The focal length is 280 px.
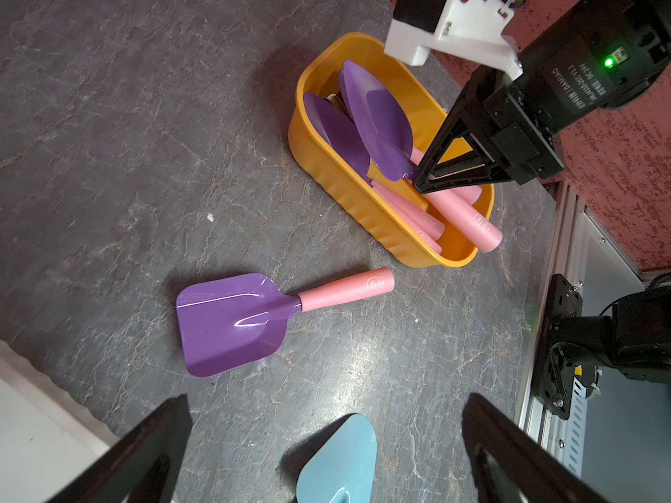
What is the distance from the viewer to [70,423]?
0.135 m

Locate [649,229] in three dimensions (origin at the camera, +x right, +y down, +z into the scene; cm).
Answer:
(61.5, -4.1, 58.2)

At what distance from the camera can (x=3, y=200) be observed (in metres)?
0.189

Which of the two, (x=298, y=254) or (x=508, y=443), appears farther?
(x=298, y=254)

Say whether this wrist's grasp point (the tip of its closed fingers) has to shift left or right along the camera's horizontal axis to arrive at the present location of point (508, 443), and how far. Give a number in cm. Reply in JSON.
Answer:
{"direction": "right", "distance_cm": 4.8}

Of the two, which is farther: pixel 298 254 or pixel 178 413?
pixel 298 254

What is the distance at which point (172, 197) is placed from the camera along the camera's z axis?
0.241 m

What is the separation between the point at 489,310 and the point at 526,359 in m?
0.089

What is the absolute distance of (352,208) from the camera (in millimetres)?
300

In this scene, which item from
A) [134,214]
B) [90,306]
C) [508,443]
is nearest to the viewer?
[508,443]

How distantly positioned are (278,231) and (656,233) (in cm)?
74.8

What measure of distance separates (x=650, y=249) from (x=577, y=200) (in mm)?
181

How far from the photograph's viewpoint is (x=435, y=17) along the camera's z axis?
18.2 cm

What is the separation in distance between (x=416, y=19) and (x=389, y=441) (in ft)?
1.096

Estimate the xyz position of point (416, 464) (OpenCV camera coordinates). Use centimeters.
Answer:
(8.2, 20.4, 29.4)

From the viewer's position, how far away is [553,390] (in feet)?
1.328

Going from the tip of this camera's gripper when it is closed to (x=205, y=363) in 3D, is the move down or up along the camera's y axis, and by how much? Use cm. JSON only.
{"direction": "down", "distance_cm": 3.0}

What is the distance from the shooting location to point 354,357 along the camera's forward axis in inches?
11.33

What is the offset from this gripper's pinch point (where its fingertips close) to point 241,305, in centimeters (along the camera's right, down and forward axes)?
(-7.6, -0.7, 14.2)

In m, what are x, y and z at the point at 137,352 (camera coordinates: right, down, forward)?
(-0.149, 0.071, 0.206)

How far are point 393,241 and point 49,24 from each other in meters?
0.355

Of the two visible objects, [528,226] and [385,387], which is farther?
[528,226]

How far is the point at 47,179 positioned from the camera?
202 mm

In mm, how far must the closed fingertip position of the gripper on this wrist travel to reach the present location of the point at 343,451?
189

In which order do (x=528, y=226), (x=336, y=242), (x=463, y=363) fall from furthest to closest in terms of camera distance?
(x=528, y=226) → (x=463, y=363) → (x=336, y=242)

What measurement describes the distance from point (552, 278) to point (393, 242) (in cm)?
35.0

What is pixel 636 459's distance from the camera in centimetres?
47.2
